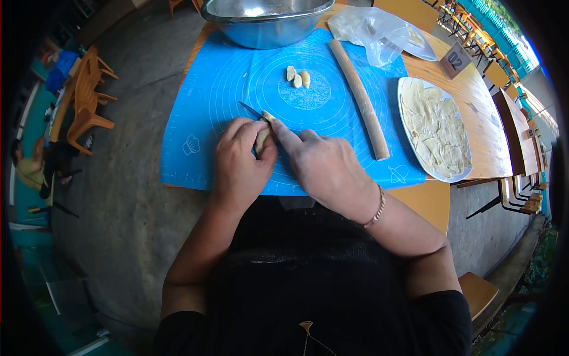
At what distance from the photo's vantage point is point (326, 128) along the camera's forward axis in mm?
283

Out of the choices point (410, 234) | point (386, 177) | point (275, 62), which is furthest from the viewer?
point (275, 62)

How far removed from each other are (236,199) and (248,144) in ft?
0.230

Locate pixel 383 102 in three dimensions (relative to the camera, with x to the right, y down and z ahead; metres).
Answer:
(0.190, -0.154, 0.293)

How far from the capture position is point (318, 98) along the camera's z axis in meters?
0.292

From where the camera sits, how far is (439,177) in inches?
9.98

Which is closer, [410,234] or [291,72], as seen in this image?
[410,234]

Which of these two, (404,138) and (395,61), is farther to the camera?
(395,61)

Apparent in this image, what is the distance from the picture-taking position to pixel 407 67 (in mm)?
306

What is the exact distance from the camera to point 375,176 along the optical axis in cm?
27.3

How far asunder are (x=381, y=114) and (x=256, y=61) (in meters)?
0.261

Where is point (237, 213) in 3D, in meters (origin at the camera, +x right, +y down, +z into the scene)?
(-0.064, 0.042, 0.237)

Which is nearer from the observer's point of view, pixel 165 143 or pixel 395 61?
pixel 165 143

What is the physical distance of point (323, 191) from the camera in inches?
8.04

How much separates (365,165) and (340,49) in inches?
9.44

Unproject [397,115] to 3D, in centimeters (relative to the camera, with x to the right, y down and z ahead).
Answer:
(21.6, -13.0, 28.9)

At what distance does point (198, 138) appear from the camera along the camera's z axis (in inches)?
11.03

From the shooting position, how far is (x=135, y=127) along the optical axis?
3.820 feet

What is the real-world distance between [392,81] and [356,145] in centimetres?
19.7

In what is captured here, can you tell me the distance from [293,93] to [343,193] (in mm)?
199

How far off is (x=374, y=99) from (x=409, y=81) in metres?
0.110

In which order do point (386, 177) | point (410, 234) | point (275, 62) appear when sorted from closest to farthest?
1. point (410, 234)
2. point (386, 177)
3. point (275, 62)

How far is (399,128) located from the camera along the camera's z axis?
11.20 inches
